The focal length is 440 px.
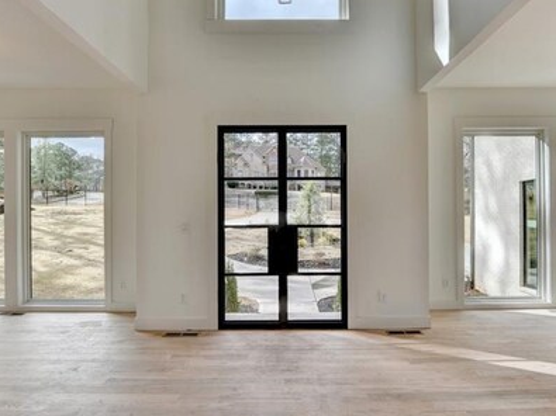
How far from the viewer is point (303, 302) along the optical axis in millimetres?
5023

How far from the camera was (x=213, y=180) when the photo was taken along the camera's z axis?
16.5ft

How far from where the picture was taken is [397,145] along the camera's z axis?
16.1 ft

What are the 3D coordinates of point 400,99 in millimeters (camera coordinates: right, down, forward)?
(1395, -1230, 4904)

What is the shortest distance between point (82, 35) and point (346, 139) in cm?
277

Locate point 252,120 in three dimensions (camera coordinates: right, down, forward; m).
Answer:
(-0.27, -0.99, 5.02)

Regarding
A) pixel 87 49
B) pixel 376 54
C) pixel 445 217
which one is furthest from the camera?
pixel 445 217

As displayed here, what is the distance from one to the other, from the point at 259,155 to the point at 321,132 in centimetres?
76

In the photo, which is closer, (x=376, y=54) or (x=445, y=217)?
(x=376, y=54)

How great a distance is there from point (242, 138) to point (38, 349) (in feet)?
9.73

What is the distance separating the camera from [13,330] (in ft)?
16.5

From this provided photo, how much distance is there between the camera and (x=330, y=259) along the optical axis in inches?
197

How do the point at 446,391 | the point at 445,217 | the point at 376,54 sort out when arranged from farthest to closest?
the point at 445,217 → the point at 376,54 → the point at 446,391

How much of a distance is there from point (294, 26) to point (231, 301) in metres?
3.20

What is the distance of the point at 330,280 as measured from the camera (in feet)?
16.4

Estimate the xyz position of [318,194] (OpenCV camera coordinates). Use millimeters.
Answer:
(485, -151, 5051)

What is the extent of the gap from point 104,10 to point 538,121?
5426 mm

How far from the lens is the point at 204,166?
198 inches

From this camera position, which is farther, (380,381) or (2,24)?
(2,24)

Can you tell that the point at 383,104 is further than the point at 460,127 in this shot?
No

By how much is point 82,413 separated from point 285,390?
53.0 inches

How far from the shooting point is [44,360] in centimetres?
400

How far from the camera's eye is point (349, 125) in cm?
496
